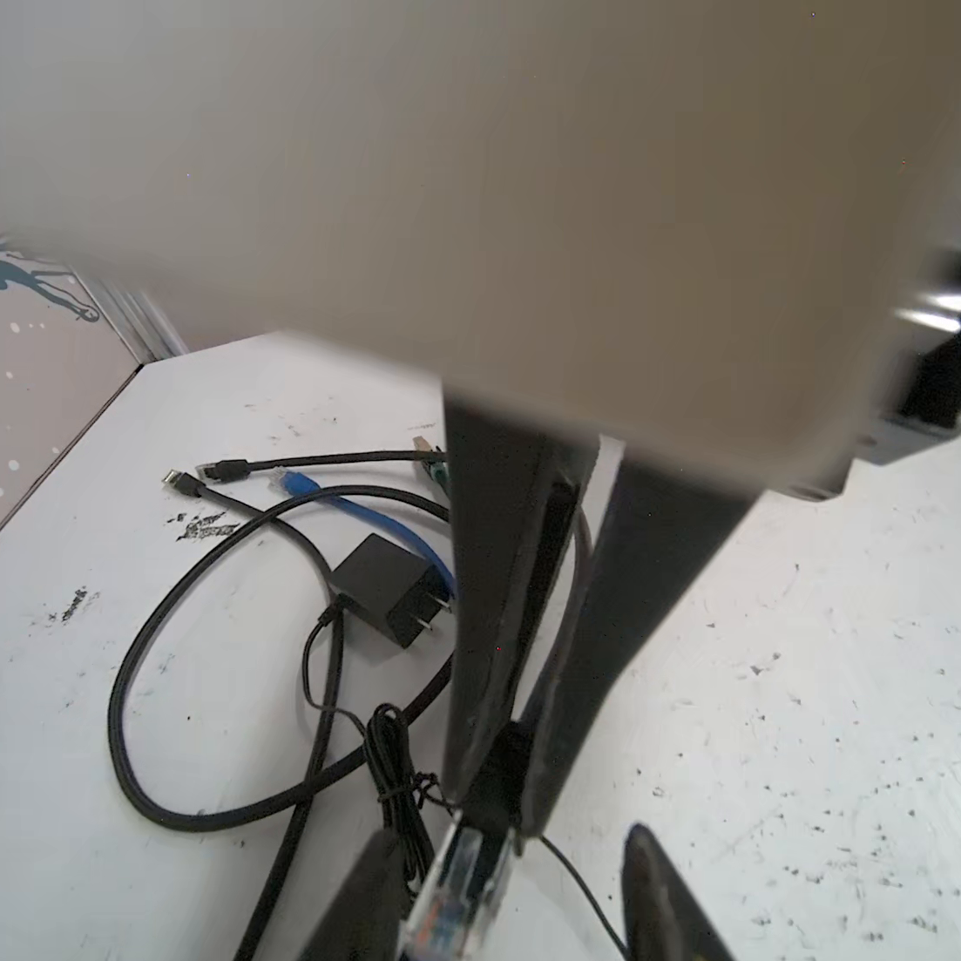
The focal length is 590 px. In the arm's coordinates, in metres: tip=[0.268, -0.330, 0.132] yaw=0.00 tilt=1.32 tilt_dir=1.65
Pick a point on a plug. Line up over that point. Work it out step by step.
Plug: at (455, 896)
Going straight down, the gripper lands at: (512, 867)
Offset right in the image ~ -0.009 m
Offset up in the image ~ -0.004 m
Image right, in the arm's axes = (cos(yaw), sin(yaw)) = (cos(0.00), sin(0.00)) = (1.000, 0.000)
Image up, in the arm's axes = (-sin(yaw), cos(yaw)) = (0.000, 1.000)
Move = offset right * image right + offset up * image up = -0.009 * (1.000, 0.000) + (-0.004) * (0.000, 1.000) = (-0.009, -0.004) m
Goal = tip + move = (0.268, -0.330) + (-0.009, -0.004) = (0.259, -0.334) m
Length of the move = sqrt((-0.009)**2 + (-0.004)**2) = 0.010 m
Lined up already (within 0.02 m)? 0.010 < 0.02, so yes
